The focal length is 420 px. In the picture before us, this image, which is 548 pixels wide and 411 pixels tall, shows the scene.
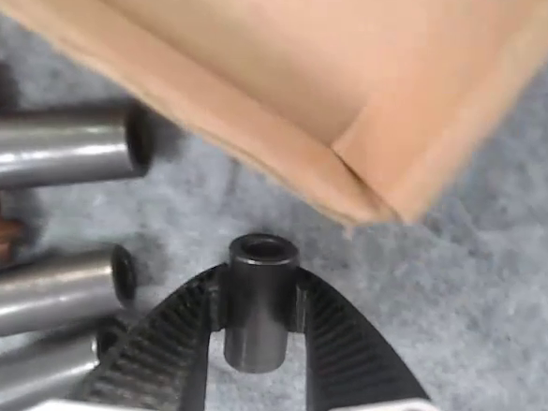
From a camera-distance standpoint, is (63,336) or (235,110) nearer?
(235,110)

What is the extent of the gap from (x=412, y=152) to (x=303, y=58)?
4.5cm

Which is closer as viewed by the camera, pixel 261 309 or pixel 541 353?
pixel 261 309

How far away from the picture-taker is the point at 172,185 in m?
0.113

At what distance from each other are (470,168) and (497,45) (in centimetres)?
5.2

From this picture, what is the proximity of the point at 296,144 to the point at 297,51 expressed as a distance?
0.032 m

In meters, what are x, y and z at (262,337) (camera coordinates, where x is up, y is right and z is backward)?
(-0.035, -0.003, -0.111)

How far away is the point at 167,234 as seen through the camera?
11.7cm

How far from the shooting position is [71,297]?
10.7 centimetres

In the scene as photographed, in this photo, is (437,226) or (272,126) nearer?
(272,126)

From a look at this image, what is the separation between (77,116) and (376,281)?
88 millimetres

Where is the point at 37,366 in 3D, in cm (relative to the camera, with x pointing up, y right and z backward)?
(-4.2, -6.2, -11.2)

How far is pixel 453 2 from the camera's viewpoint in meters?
0.099

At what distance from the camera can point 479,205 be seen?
0.115m

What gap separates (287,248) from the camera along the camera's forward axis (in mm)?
113

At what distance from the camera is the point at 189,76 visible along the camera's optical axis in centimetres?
8.1

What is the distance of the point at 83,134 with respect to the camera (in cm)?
9.4
